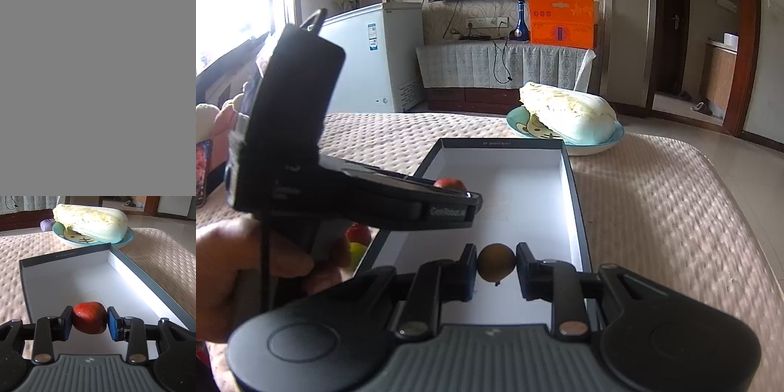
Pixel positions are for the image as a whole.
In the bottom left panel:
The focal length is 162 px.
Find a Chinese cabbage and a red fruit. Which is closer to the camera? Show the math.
Chinese cabbage: at (91, 222), depth ≈ 35.9 cm
Red fruit: at (90, 317), depth ≈ 12.7 cm
Depths: 12.7 < 35.9
Closer: red fruit
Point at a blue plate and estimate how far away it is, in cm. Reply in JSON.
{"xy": [125, 241], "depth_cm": 37.0}
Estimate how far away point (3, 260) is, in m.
0.314
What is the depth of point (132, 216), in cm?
233.7
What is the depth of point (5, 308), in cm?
21.6
